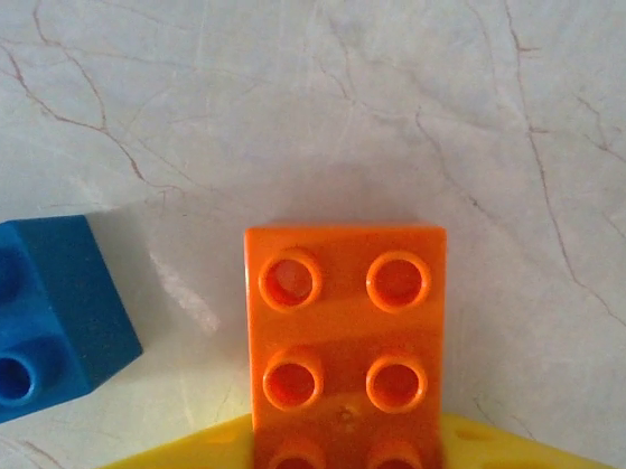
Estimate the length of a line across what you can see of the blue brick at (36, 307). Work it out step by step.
True size: about 3.1 cm
Edges: (8, 222), (68, 400)
Size in the image = sqrt((68 - 8)^2 + (400 - 222)^2) = 188 px
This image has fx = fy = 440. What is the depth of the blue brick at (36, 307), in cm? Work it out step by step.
Distance = focal length * true size / size in the image = 440 * 3.1 / 188 = 7.3 cm
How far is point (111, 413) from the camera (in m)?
0.095
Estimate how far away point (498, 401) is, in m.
0.091
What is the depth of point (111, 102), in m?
0.084
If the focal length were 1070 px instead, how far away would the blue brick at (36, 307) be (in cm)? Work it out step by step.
Distance = focal length * true size / size in the image = 1070 * 3.1 / 188 = 17.6 cm
